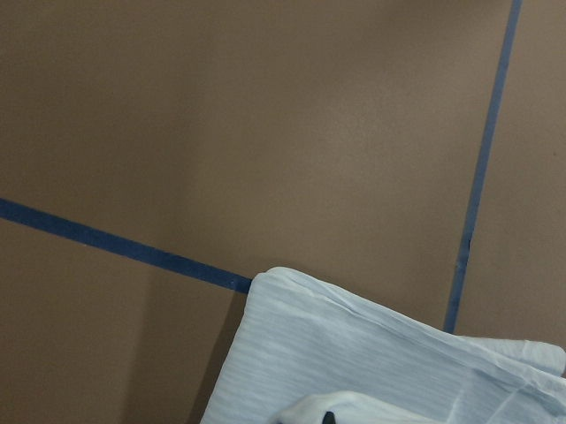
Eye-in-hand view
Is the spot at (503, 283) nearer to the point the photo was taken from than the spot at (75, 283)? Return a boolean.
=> false
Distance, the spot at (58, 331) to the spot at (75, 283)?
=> 27 mm
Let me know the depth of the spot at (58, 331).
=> 223 mm
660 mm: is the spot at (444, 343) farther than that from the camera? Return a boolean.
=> false
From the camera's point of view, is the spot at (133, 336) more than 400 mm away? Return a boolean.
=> false
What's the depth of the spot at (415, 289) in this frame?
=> 297 mm
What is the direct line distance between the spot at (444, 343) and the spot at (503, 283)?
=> 80 mm
